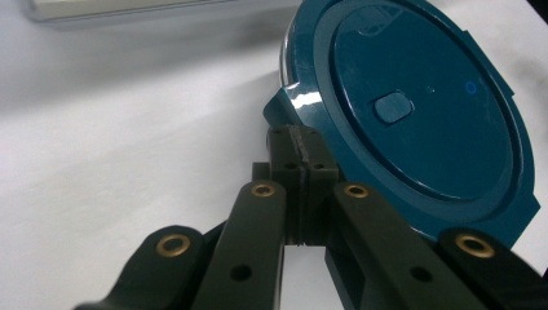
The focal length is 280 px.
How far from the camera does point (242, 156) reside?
0.162 metres

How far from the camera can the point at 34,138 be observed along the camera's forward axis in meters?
0.126

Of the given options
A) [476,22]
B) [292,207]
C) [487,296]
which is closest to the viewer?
[487,296]

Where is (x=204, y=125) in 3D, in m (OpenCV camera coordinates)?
(-0.040, -0.017, 0.160)

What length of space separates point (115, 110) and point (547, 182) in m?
0.384

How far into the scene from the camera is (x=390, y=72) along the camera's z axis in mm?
163

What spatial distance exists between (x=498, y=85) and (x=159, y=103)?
0.219 m

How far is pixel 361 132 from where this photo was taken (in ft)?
0.429

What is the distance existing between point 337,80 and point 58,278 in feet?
0.490

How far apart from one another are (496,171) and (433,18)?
11.1 centimetres

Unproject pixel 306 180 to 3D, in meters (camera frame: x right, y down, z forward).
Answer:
(0.010, 0.007, 0.083)

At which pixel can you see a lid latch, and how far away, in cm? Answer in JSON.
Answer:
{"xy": [294, 107], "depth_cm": 12.3}

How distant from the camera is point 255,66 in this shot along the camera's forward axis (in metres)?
0.189

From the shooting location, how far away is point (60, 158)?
0.127 meters

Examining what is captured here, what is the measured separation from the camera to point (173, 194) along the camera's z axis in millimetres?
140

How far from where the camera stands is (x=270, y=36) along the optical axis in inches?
8.02

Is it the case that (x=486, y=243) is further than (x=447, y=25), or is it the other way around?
(x=447, y=25)

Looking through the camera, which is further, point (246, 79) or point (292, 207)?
point (246, 79)
